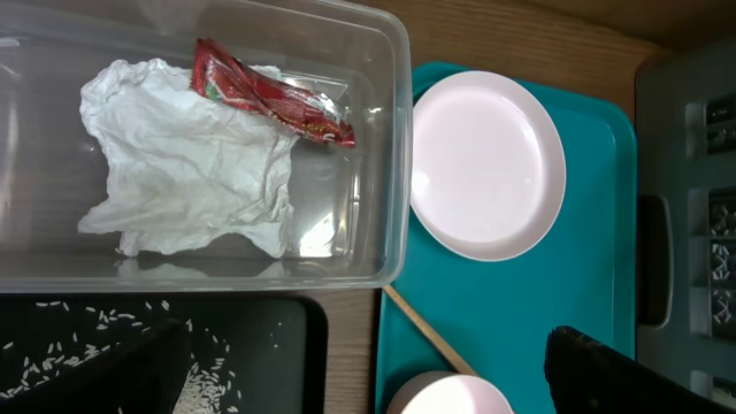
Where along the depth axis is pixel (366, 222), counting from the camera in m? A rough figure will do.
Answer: 0.34
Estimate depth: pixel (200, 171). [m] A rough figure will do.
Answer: 0.27
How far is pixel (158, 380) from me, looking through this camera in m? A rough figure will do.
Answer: 0.08
